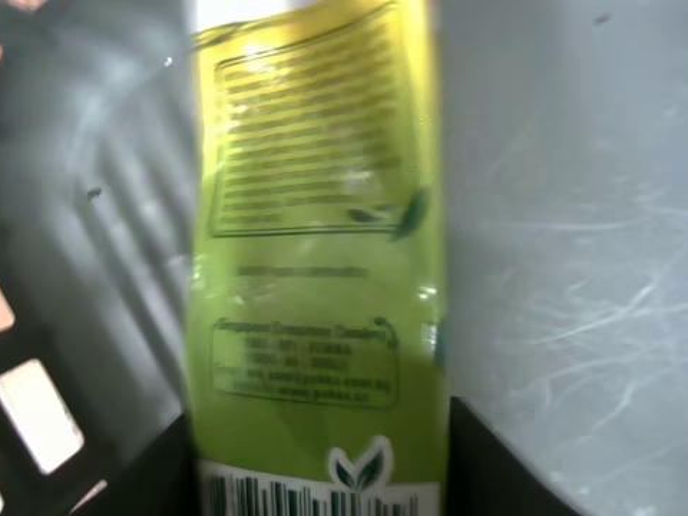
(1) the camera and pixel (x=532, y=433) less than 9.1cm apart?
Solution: No.
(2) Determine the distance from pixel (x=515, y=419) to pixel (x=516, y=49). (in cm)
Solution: Somewhere around 8.8cm.
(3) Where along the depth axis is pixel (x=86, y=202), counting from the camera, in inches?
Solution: It's about 4.7in away.
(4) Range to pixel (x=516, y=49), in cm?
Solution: I'd say 10.5cm.
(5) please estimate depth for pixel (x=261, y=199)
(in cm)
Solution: 7.4cm or so.
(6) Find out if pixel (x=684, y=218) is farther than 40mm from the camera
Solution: Yes.
